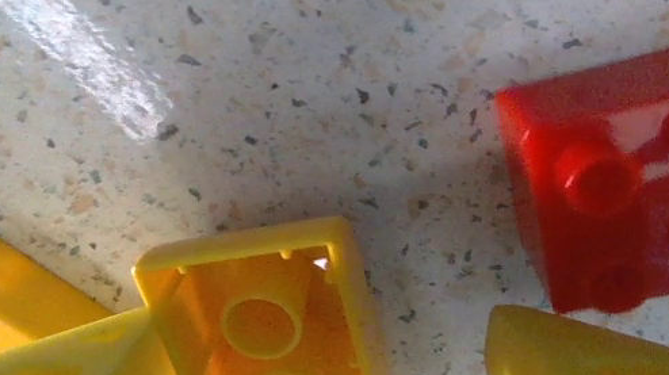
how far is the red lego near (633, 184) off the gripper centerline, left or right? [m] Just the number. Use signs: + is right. 0.039
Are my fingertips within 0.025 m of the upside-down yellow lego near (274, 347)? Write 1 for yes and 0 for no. 1
